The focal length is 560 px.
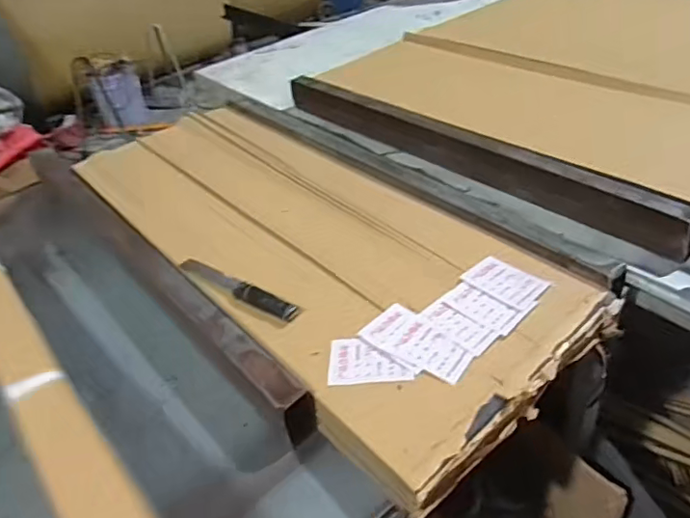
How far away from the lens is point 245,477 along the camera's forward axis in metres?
0.651

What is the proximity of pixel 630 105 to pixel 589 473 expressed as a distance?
27.83 inches

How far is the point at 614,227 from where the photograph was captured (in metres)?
0.921

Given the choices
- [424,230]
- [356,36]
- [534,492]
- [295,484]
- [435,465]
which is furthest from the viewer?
[356,36]

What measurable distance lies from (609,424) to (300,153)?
1.055 metres

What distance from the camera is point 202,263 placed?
2.945 feet

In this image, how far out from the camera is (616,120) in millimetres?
1069

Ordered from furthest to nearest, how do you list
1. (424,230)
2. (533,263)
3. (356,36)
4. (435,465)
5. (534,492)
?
(356,36) > (534,492) > (424,230) > (533,263) > (435,465)

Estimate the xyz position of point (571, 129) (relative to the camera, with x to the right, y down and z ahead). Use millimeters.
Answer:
(473, -270, 1131)

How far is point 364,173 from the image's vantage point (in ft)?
3.318

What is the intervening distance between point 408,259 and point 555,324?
0.232m

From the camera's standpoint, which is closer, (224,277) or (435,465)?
(435,465)

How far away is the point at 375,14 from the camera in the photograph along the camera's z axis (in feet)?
6.995

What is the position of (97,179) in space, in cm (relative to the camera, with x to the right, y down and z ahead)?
(-49.0, -15.7, 114.4)

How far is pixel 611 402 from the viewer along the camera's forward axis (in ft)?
4.663

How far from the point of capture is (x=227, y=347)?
2.381ft

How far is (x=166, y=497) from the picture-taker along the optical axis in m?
0.619

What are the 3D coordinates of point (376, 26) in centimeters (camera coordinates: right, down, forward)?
(11.7, -85.5, 204.7)

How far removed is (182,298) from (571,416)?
0.705 metres

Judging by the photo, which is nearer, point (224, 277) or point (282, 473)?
point (282, 473)

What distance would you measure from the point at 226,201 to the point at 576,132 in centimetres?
71.9

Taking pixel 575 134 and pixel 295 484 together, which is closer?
pixel 295 484

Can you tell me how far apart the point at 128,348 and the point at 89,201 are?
368 mm
